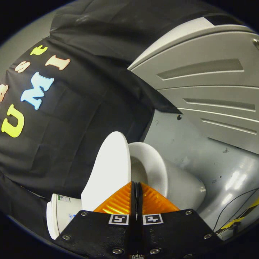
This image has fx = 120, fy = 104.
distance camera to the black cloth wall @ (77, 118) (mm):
1015
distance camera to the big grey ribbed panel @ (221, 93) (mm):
167
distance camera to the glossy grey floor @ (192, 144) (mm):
631
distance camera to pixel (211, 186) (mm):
406
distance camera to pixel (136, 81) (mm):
1050
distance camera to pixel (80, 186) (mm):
945
